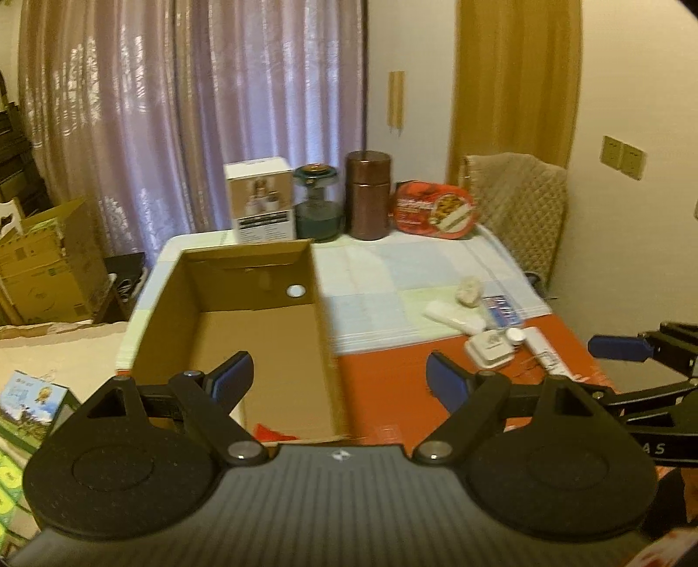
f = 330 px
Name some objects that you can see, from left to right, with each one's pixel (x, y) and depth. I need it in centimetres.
white product box: [260, 192]; 62.7 cm
open cardboard box: [264, 300]; 53.8 cm
brown metal canister: [368, 172]; 67.4 cm
red food package: [422, 208]; 74.8 cm
white plastic tube: [458, 318]; 51.1 cm
beige quilted chair: [521, 199]; 83.4 cm
white remote control: [535, 341]; 45.1 cm

